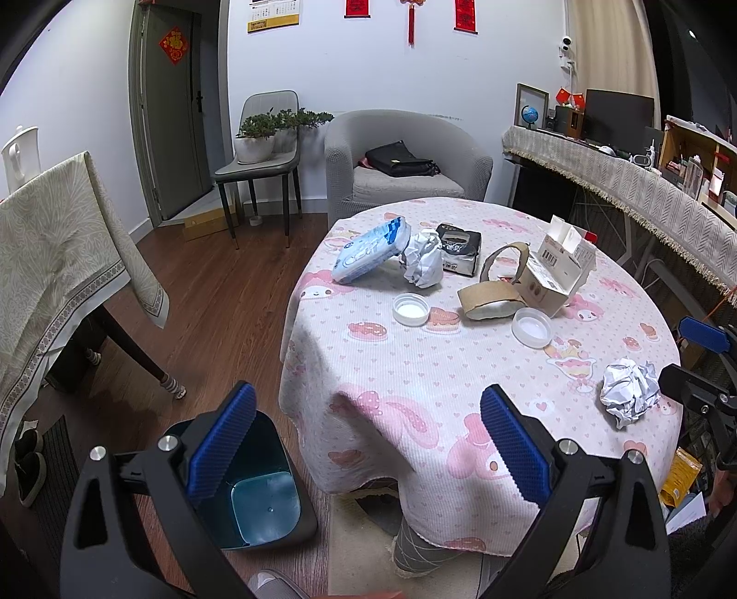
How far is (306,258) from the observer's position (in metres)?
1.315

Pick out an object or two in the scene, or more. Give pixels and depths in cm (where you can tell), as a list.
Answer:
- black packet [459, 249]: 27.7 cm
- open white box [558, 272]: 23.3 cm
- blue wipes pack [371, 251]: 23.6 cm
- round table [461, 396]: 17.1 cm
- grey armchair [406, 161]: 118.1 cm
- beige cloth [59, 258]

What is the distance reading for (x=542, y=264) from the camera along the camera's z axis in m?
0.246

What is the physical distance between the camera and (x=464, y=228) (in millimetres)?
376

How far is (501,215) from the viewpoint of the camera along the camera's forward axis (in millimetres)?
433

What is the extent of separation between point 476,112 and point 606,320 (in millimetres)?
1650

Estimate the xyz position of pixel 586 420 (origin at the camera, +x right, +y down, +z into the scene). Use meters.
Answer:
(0.159, 0.083, 0.145)

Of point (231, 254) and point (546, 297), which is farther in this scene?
point (231, 254)

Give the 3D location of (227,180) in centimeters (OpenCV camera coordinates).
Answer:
(-67.3, -60.5, 116.0)

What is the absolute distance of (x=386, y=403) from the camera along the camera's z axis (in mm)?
168

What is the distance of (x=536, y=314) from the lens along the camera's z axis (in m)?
0.223

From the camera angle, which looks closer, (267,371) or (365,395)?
(365,395)

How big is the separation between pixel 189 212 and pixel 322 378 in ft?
7.923

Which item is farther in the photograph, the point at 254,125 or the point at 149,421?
the point at 254,125

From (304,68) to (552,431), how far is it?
1825 mm

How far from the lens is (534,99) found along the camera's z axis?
117.9 centimetres

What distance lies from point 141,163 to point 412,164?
198.6 cm

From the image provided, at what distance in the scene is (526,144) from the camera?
120.3 cm
